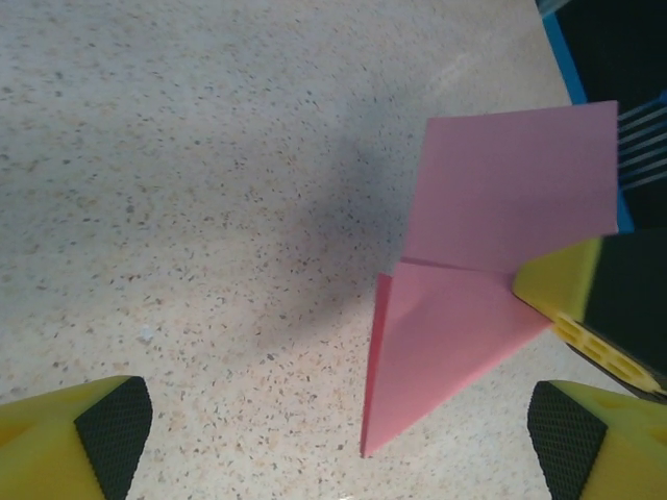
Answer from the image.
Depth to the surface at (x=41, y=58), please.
roughly 0.221 metres
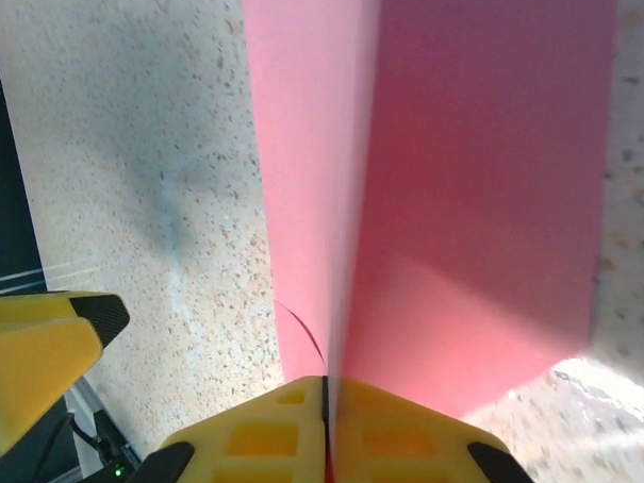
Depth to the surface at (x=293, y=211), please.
roughly 0.157 metres
